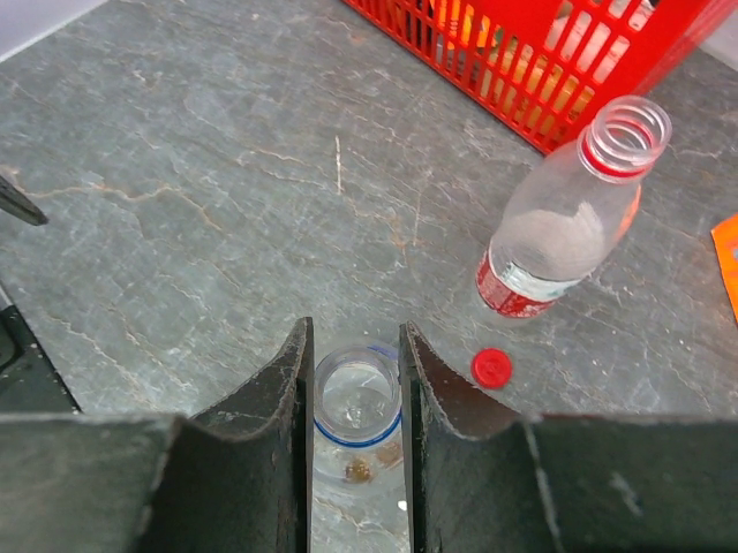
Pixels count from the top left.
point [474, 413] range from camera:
8 centimeters
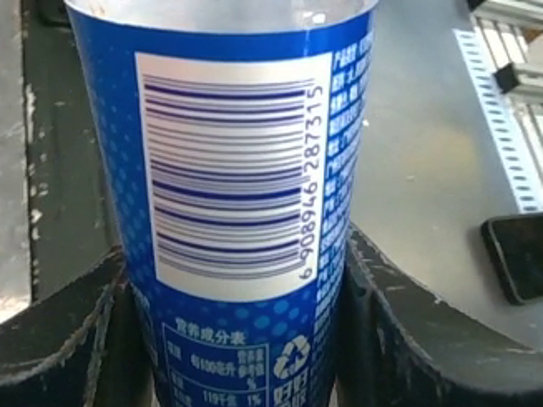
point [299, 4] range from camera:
8 centimeters
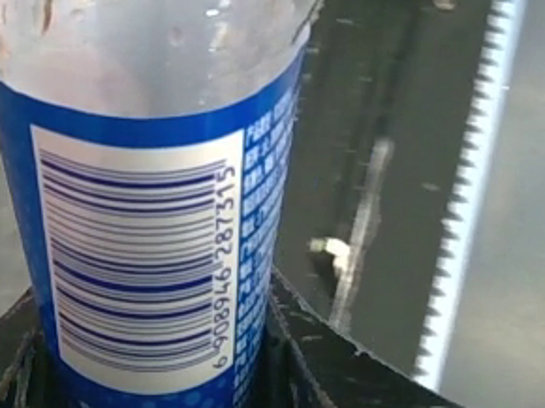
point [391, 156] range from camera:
42 centimeters
